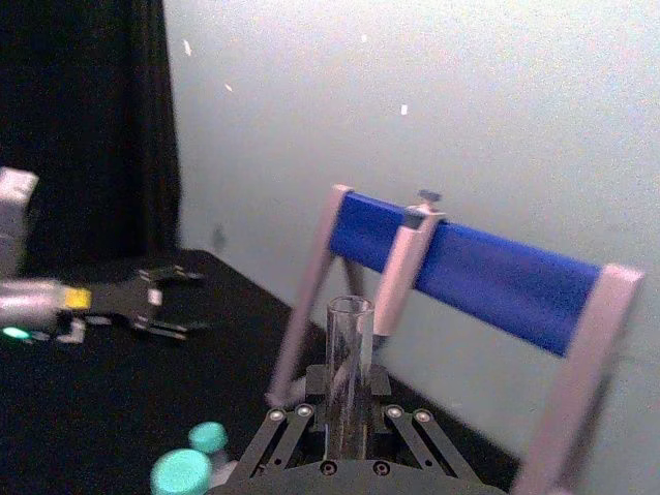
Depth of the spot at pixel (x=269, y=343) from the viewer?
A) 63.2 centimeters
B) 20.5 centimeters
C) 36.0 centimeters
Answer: A
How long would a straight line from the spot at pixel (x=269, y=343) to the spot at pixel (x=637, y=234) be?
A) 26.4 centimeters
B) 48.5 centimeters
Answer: B
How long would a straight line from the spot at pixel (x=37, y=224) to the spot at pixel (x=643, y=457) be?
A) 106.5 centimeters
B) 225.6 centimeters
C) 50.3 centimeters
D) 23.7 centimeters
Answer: A
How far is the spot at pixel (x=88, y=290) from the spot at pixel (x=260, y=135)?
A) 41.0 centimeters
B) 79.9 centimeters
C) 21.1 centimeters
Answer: A
